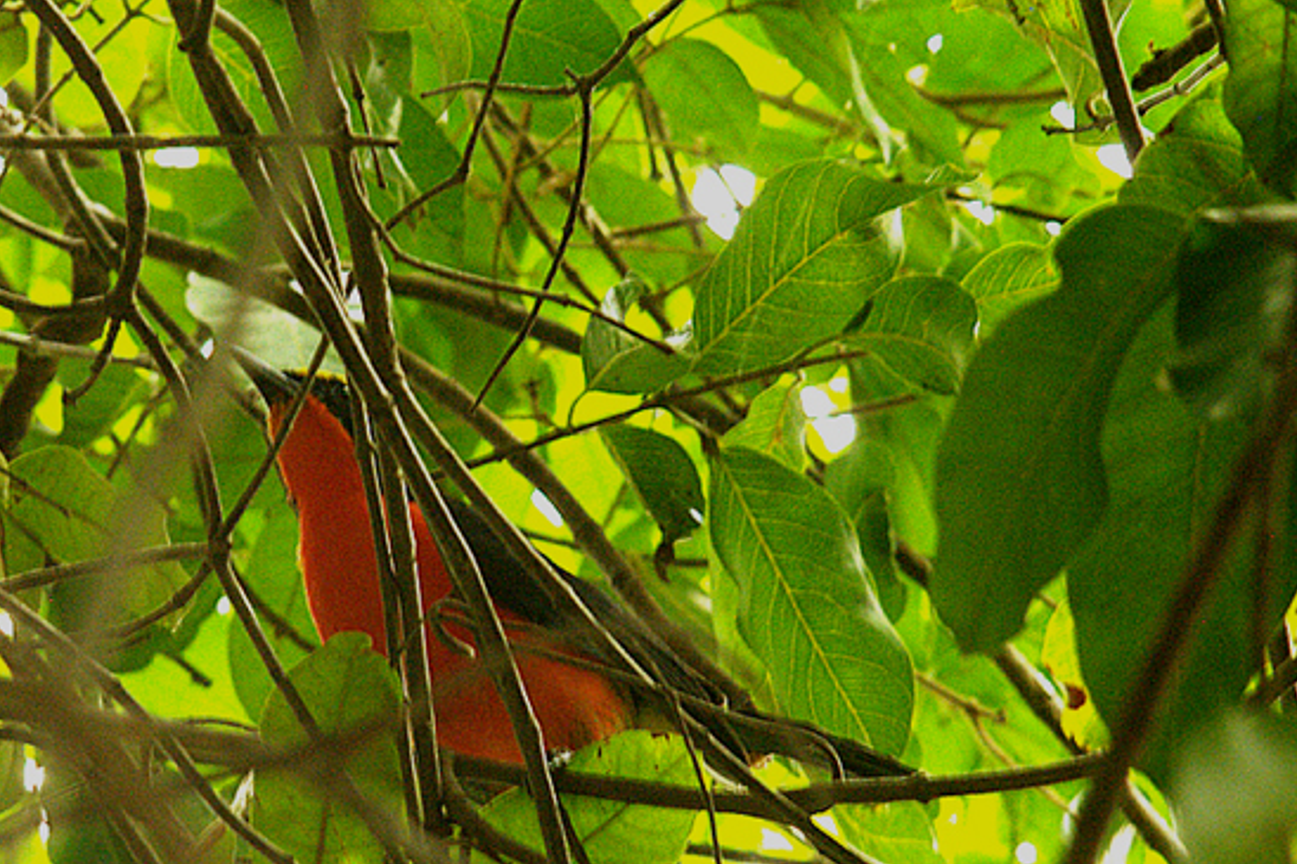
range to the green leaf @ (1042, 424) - 51 centimetres
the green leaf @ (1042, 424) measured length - 10 centimetres
